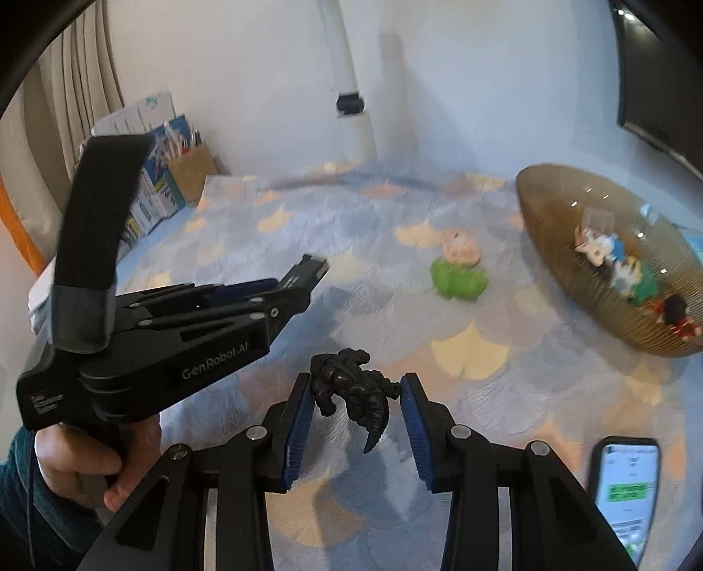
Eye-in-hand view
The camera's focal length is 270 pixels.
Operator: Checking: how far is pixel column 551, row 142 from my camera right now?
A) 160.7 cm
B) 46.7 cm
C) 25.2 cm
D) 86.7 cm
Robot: C
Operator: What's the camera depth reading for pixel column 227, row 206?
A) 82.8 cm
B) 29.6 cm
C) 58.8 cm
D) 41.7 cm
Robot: D
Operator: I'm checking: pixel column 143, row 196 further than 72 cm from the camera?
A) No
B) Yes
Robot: A
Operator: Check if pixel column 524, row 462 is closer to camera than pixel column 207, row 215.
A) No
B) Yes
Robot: B
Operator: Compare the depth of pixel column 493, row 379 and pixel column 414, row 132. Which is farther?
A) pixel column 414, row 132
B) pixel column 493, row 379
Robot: A
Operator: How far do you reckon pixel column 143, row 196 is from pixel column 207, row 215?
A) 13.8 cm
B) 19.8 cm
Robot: B
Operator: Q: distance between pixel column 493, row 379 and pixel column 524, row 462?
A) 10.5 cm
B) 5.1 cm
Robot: A
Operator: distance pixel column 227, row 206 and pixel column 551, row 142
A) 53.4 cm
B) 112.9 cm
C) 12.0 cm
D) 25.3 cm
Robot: A
